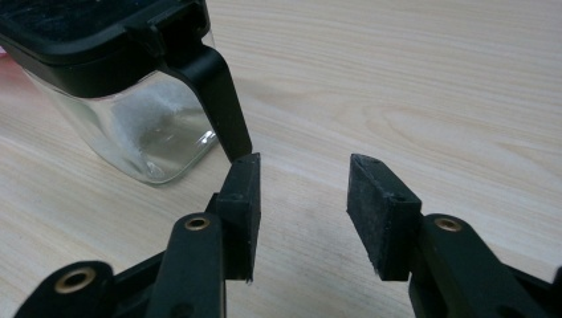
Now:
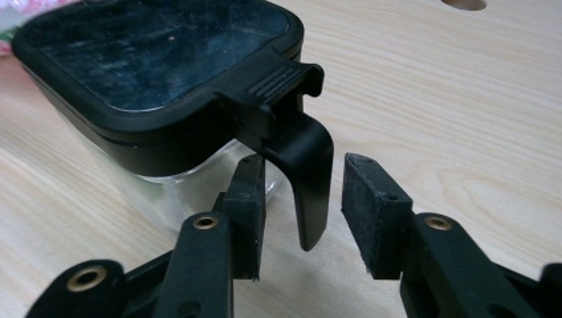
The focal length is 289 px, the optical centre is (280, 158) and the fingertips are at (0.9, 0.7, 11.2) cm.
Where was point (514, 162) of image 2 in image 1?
[431, 94]
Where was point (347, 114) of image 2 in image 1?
[288, 73]
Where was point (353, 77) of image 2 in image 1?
[294, 44]
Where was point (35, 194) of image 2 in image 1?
[22, 161]
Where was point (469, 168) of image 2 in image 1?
[390, 103]
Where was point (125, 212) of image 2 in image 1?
[97, 166]
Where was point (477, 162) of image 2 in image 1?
[398, 97]
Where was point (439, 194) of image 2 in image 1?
[362, 124]
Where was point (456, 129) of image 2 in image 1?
[382, 74]
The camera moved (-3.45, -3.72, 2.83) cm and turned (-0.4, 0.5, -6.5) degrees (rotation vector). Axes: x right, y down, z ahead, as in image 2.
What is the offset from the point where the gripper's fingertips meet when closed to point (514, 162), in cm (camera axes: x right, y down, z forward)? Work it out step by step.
Same point in image 1: (431, 94)
Lens distortion: small
With the camera's turn undone = (431, 94) rotated by (0.4, -0.5, 6.5) degrees = (434, 110)
Shift in x = 434 - 514 = -80 px
Pixels from centre = 434 - 280 = 154 px
Depth = (focal length * move right - pixels from centre * move ahead) / shift = (289 * (-3.45) - 154 * 2.83) / (-80) = (-997.05 - 435.82) / (-80) = -1432.87 / (-80) = 17.9 cm
Right of the camera: about 14.7 cm
Down from the camera: about 0.2 cm
Offset = (right, down, depth) - fingertips = (14.7, 0.2, 17.9) - (0.9, 0.7, 11.2) = (13.8, -0.5, 6.7) cm
Between the fingers? no
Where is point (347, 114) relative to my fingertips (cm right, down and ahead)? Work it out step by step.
Same point in image 1: (288, 73)
Lens distortion: small
With the camera's turn undone = (288, 73) rotated by (0.4, -0.5, 6.5) degrees = (295, 72)
Shift in x = 295 - 347 = -52 px
Pixels from centre = 295 - 280 = 15 px
Depth = (focal length * move right - pixels from centre * move ahead) / shift = (289 * (-3.45) - 15 * 2.83) / (-52) = (-997.05 - 42.45) / (-52) = -1039.5 / (-52) = 20.0 cm
Right of the camera = (x - centre x) * depth / focal length = (347 - 280) * 20.0 / 289 = 4.6 cm
Down from the camera = (y - centre y) * depth / focal length = (114 - 158) * 20.0 / 289 = -3.0 cm
Offset = (right, down, depth) - fingertips = (4.6, -3.0, 20.0) - (0.9, 0.7, 11.2) = (3.7, -3.7, 8.8) cm
Between the fingers? no
